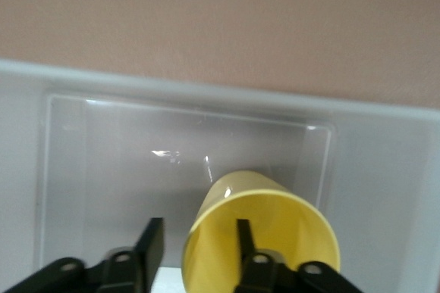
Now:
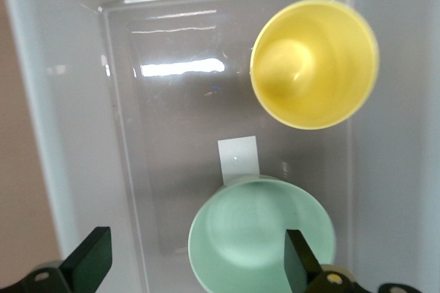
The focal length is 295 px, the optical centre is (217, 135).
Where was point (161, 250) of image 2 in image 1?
out of view
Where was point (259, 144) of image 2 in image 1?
hidden
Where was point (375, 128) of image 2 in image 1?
hidden
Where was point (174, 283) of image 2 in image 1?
out of view
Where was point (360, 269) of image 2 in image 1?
out of view
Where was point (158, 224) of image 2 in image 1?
out of view
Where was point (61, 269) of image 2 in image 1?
on the gripper
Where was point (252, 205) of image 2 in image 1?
out of view
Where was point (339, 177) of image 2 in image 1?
out of view
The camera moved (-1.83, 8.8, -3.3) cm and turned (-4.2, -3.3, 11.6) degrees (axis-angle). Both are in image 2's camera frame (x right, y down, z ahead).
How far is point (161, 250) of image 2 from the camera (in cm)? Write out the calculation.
In image 1: out of view, so can't triangulate
Depth by eye ≈ 29.5 cm
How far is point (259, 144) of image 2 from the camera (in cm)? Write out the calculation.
In image 1: hidden, so can't triangulate
Depth by eye ≈ 27.5 cm
